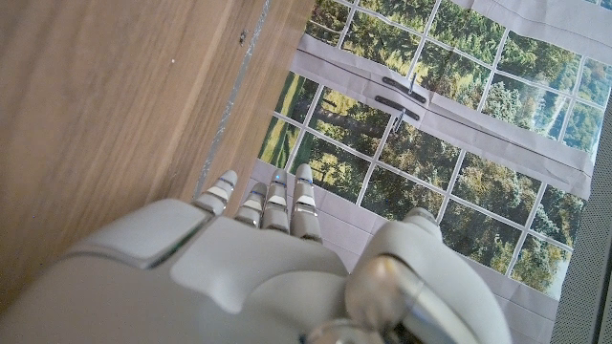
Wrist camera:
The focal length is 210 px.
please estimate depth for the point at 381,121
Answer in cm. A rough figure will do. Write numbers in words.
Fifty-five centimetres.
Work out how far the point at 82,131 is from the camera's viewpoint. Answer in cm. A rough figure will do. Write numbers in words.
Eleven centimetres.
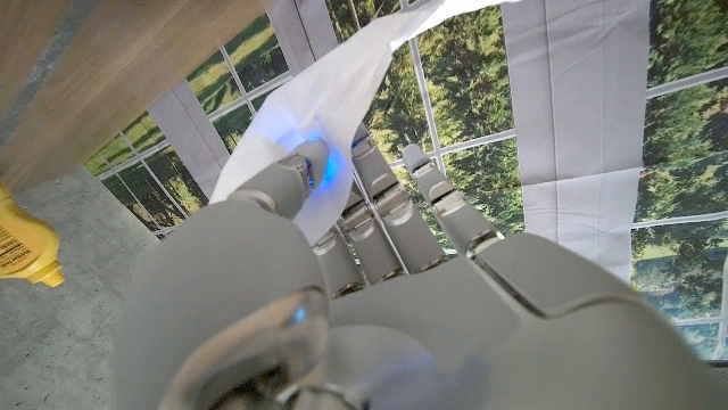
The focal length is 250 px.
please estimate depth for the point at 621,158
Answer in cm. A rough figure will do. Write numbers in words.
Thirty-seven centimetres.
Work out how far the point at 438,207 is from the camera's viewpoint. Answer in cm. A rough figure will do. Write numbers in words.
Twelve centimetres.
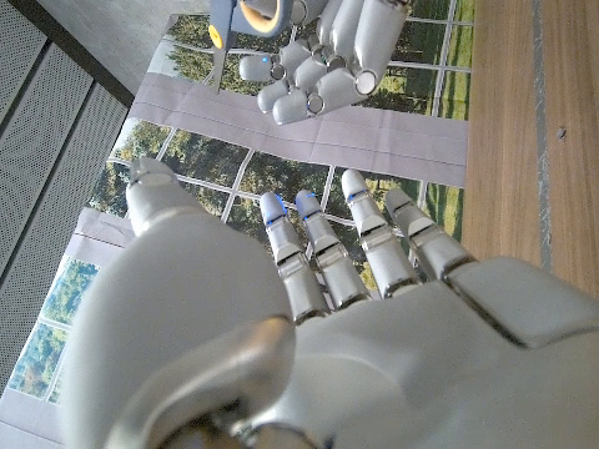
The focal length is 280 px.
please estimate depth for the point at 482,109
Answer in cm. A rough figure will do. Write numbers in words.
Fifty centimetres.
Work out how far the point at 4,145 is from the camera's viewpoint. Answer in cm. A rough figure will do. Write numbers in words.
One hundred twelve centimetres.
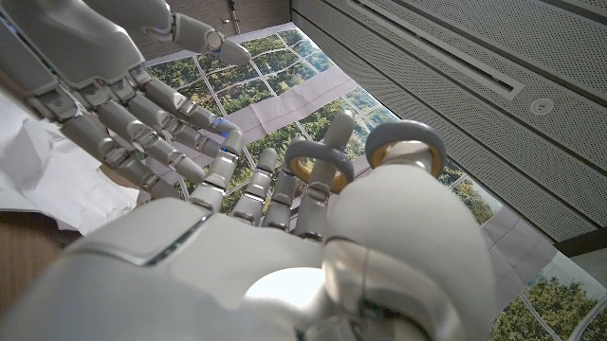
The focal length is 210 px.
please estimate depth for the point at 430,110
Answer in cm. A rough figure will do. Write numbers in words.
One hundred thirty-nine centimetres.
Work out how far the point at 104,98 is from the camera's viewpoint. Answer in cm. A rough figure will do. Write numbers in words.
Eighteen centimetres.
